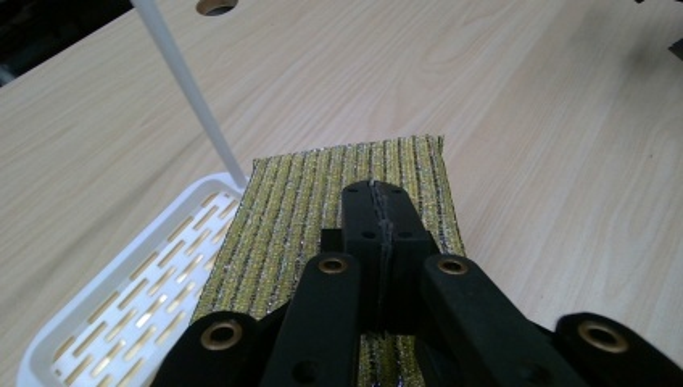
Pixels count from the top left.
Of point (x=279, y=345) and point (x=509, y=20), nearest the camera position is point (x=279, y=345).
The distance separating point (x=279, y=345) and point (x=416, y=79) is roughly 0.302m.
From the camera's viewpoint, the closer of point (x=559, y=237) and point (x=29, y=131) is point (x=559, y=237).
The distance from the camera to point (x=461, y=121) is 0.286m.
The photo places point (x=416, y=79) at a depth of 0.316m.
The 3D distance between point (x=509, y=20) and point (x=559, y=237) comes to 0.244m.
